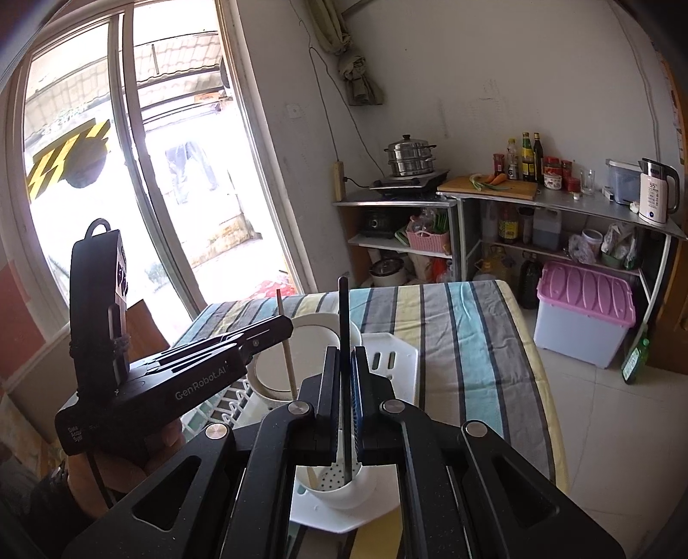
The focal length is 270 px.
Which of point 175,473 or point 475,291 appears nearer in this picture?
point 175,473

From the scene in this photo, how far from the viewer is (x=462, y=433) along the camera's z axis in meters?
0.064

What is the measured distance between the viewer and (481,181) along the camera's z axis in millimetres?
1021

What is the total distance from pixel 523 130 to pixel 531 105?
160mm

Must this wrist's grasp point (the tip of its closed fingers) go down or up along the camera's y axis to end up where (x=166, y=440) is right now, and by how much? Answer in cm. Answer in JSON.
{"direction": "down", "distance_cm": 4.5}

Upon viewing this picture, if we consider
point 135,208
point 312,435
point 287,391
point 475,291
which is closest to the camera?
point 312,435

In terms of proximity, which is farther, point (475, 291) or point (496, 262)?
point (496, 262)

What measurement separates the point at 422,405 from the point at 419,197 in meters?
1.079

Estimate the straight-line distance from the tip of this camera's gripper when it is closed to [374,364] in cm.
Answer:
25.5

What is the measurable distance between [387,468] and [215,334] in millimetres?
479

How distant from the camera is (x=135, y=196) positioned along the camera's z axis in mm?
880

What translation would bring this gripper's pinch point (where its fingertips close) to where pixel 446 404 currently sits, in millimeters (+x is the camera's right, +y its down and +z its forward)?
(128, 108, 159)

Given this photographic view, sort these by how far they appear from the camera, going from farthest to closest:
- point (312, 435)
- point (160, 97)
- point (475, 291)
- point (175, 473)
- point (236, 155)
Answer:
point (236, 155) → point (160, 97) → point (475, 291) → point (312, 435) → point (175, 473)

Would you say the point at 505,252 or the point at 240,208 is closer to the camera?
the point at 505,252

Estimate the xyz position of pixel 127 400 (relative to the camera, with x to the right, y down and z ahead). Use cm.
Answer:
(-9.2, 4.8, 7.8)

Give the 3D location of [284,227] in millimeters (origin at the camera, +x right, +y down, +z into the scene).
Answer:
(-324, -345, 1441)

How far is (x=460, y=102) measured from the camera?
1093 mm

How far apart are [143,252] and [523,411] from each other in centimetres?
142.4

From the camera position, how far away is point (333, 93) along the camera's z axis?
1.285 metres

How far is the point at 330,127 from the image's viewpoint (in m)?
1.344

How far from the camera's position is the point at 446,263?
1.441m

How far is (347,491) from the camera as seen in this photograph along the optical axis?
6.87 inches

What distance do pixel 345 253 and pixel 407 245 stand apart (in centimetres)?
45.5

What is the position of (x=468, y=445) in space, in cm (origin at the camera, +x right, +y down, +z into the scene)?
(3.5, 4.4, 5.8)

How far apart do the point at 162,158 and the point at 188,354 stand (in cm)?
299.6

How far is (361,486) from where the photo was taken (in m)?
0.184

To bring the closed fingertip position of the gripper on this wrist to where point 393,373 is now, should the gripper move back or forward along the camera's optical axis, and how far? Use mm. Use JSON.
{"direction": "forward", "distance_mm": 215}
